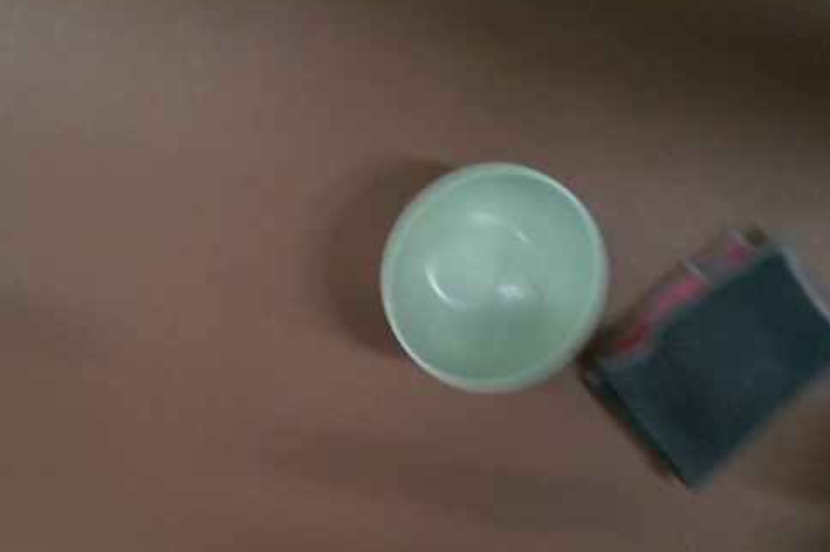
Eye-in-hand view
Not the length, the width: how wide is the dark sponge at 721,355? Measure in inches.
6 inches
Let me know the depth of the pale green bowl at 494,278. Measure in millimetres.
400 millimetres
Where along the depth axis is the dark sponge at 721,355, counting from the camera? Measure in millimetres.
415 millimetres
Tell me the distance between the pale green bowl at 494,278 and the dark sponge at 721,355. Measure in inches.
6 inches
